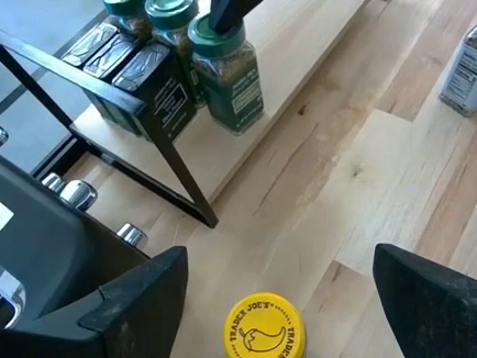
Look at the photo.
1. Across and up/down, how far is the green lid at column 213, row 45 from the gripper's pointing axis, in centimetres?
3.4 centimetres left / 7.4 centimetres up
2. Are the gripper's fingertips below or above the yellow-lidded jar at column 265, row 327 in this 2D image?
Above
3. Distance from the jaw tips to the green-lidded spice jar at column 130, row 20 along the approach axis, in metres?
0.263 metres
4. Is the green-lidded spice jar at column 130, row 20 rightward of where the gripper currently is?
No
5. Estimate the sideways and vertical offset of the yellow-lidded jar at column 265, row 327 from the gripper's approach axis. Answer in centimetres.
0.2 centimetres right / 8.8 centimetres down
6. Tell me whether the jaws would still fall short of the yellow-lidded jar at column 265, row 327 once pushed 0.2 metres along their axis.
No
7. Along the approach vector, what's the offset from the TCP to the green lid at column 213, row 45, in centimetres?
19.7 centimetres
